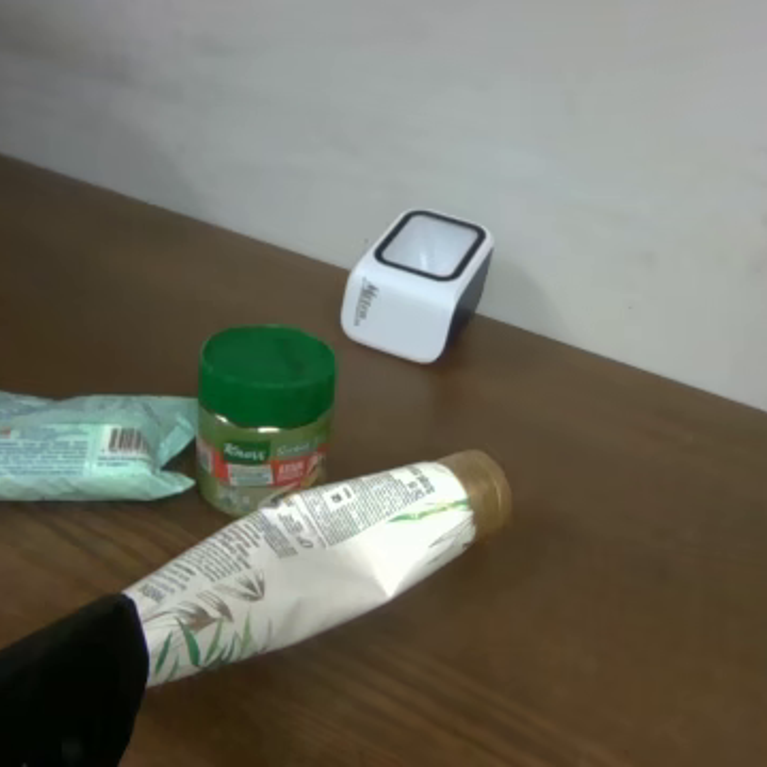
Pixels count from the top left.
To grasp the ribbed green lid, what opening width is needed?
around 6.2 centimeters
distance from camera to the tube?
around 30.3 centimeters
